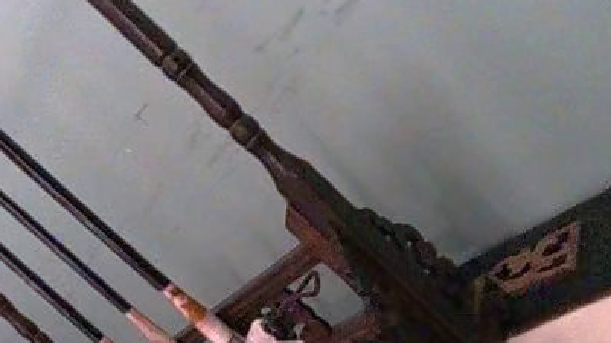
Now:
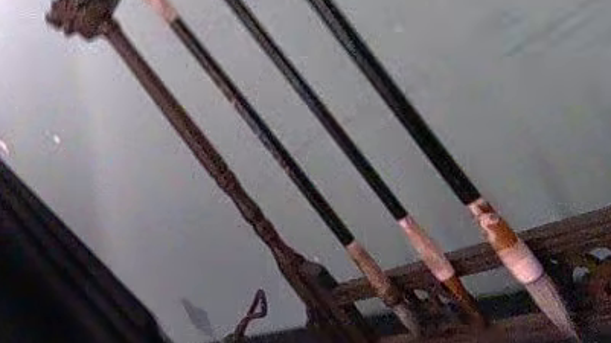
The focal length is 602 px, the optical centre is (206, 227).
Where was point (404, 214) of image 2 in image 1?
[128, 307]
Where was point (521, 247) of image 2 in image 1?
[211, 318]
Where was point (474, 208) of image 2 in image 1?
[167, 293]
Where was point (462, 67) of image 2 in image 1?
[184, 176]
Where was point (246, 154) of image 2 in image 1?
[47, 275]
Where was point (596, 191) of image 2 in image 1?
hidden
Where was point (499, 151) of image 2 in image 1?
[233, 239]
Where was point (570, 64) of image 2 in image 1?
[254, 164]
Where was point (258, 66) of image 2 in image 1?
[34, 196]
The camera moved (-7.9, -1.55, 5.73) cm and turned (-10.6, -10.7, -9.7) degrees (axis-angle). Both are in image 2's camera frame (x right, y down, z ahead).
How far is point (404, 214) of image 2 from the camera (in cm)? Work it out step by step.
In image 1: (128, 307)
Lens distortion: small
With the camera's turn undone = (128, 307) rotated by (10.6, 10.7, 9.7) degrees = (238, 191)
Shift in x = 238 - 404 = -166 px
Pixels from centre = 238 - 206 = 32 px
Depth = (focal length * move right - pixels from centre * move ahead) / shift = (602 * (-7.9) - 32 * 5.73) / (-166) = (-4755.8 - 183.36) / (-166) = -4939.16 / (-166) = 29.8 cm
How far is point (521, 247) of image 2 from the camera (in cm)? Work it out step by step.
In image 1: (211, 318)
Lens distortion: small
With the camera's turn undone = (211, 318) rotated by (10.6, 10.7, 9.7) degrees = (318, 216)
Shift in x = 318 - 521 = -203 px
Pixels from centre = 318 - 206 = 112 px
Depth = (focal length * move right - pixels from centre * move ahead) / shift = (602 * (-7.9) - 112 * 5.73) / (-203) = (-4755.8 - 641.76) / (-203) = -5397.56 / (-203) = 26.6 cm
